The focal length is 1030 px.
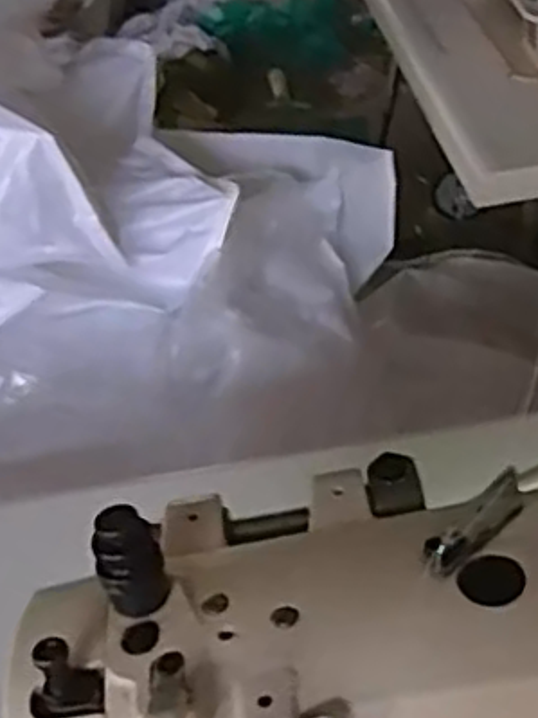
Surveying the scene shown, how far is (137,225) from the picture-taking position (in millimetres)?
1199

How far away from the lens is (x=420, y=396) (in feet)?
3.858

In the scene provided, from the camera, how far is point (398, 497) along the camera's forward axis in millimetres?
366

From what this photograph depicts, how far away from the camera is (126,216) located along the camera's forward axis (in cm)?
122.2

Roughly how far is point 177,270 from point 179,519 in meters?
0.811

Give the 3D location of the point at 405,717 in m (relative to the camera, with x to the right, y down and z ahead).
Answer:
(0.040, 0.104, 0.294)

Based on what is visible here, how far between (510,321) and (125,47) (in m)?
0.674

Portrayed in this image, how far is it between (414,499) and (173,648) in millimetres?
106

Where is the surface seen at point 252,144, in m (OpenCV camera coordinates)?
(-0.020, -0.304, 1.486)

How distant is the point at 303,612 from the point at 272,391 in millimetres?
738

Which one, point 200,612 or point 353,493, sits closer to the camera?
point 200,612

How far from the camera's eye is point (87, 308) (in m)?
1.157

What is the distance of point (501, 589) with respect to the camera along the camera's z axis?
307mm

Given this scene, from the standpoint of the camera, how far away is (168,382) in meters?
1.045

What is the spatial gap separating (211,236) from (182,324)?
12.6 cm

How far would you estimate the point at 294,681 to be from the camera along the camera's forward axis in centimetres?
29.6

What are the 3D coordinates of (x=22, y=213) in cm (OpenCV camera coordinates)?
(-23.8, -14.2, 105.1)

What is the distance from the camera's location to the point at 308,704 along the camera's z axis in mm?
293

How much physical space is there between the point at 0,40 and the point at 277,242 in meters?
0.370
